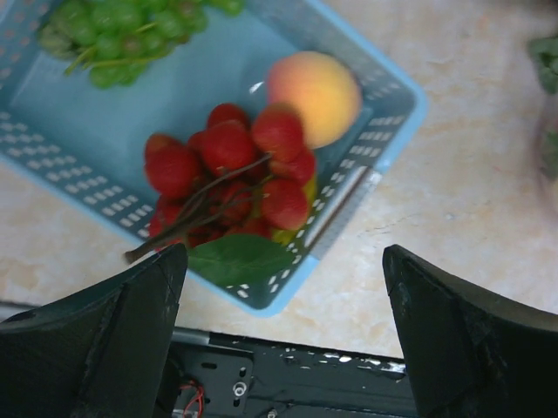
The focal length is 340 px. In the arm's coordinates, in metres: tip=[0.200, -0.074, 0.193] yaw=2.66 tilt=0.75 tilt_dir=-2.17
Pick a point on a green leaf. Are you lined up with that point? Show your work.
Green leaf: at (237, 259)
Going straight down, the gripper lands at: (274, 221)
Error right in the image: about -0.025 m
Error up in the image: about -0.020 m
Image right, in the arm's axes = (cos(yaw), sin(yaw)) = (cos(2.66), sin(2.66)) = (-0.886, 0.463)
Image up, in the arm's axes = (-sin(yaw), cos(yaw)) = (-0.463, -0.886)
Move = error right * image right + error up * image up = -0.025 * (-0.886, 0.463) + (-0.020) * (-0.463, -0.886) = (0.031, 0.006) m
Target = tip + move = (0.200, -0.074) + (0.031, 0.006) = (0.231, -0.068) m
Length of the move = sqrt(0.031^2 + 0.006^2) = 0.032 m
Lined up (within 0.02 m)? 0.032 >= 0.02, so no
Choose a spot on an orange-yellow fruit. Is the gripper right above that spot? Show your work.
Orange-yellow fruit: at (309, 80)
Going straight down, the gripper lands at: (274, 221)
Error right in the image: about 0.028 m
Error up in the image: about 0.098 m
Image right, in the arm's axes = (cos(yaw), sin(yaw)) = (cos(2.66), sin(2.66)) = (-0.886, 0.463)
Image up, in the arm's axes = (-sin(yaw), cos(yaw)) = (-0.463, -0.886)
Move = error right * image right + error up * image up = 0.028 * (-0.886, 0.463) + 0.098 * (-0.463, -0.886) = (-0.070, -0.074) m
Target = tip + move = (0.200, -0.074) + (-0.070, -0.074) = (0.130, -0.148) m
Length of the move = sqrt((-0.070)^2 + (-0.074)^2) = 0.102 m
Lined up (within 0.02 m)? 0.102 >= 0.02, so no
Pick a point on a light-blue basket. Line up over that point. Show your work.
Light-blue basket: at (74, 137)
Going straight down, the gripper lands at: (274, 221)
Error right in the image: about -0.172 m
Error up in the image: about 0.064 m
Image right, in the arm's axes = (cos(yaw), sin(yaw)) = (cos(2.66), sin(2.66)) = (-0.886, 0.463)
Image up, in the arm's axes = (-sin(yaw), cos(yaw)) = (-0.463, -0.886)
Move = error right * image right + error up * image up = -0.172 * (-0.886, 0.463) + 0.064 * (-0.463, -0.886) = (0.123, -0.136) m
Target = tip + move = (0.200, -0.074) + (0.123, -0.136) = (0.323, -0.210) m
Length of the move = sqrt(0.123^2 + (-0.136)^2) = 0.183 m
Lined up to begin with (within 0.02 m)? 0.183 >= 0.02, so no
